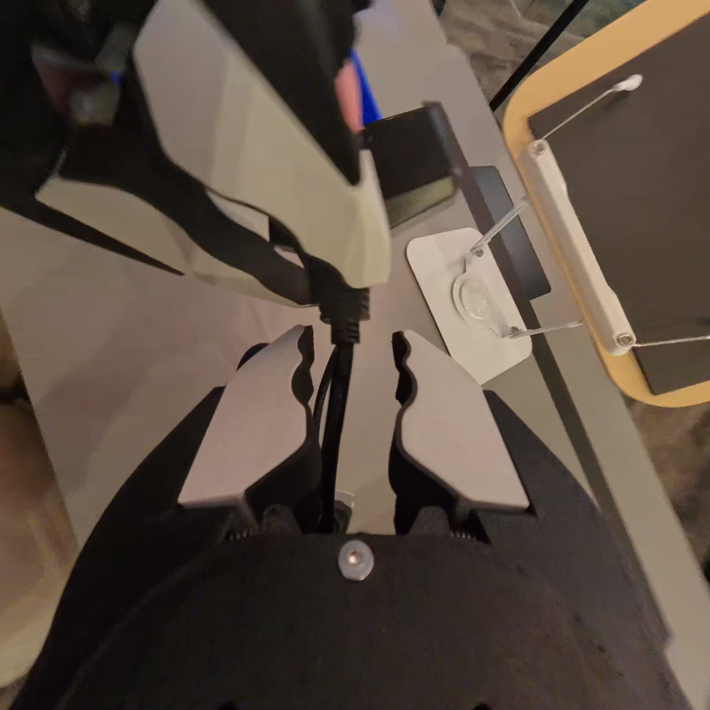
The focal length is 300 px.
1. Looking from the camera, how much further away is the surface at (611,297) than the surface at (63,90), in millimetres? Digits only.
194
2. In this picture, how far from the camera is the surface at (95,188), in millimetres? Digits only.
71
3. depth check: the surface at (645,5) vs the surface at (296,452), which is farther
surface at (645,5)
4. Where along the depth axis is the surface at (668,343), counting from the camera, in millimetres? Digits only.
257
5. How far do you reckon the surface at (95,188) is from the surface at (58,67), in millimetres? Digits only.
22
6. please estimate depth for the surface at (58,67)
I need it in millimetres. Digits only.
61
